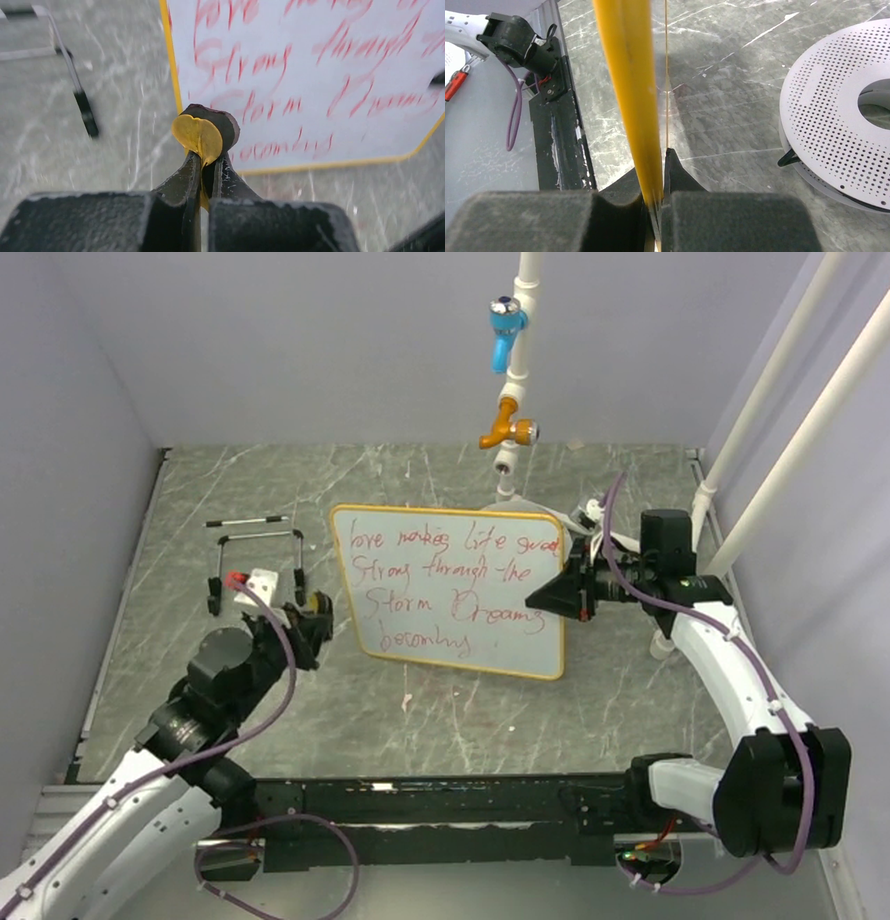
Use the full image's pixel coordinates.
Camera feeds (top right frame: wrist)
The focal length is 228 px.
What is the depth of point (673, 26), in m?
0.457
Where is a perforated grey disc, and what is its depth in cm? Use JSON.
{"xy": [833, 121], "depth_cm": 23.1}
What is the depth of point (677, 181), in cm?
9.2
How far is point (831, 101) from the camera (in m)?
0.238
